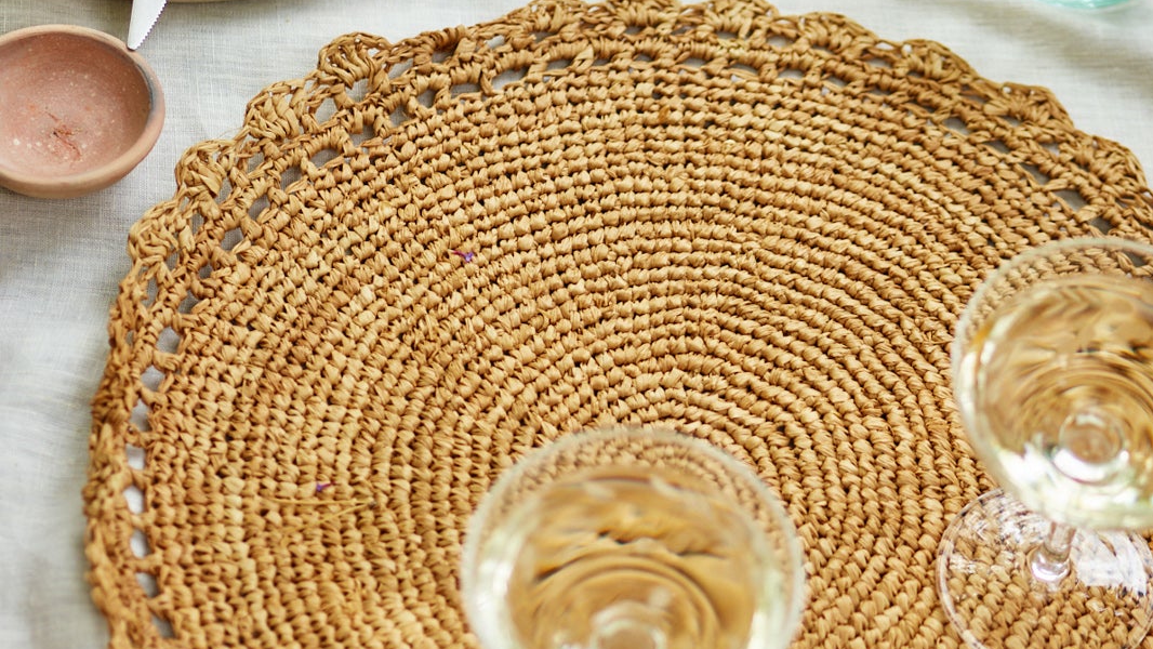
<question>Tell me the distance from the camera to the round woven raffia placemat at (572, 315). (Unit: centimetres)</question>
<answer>85.4 centimetres.</answer>
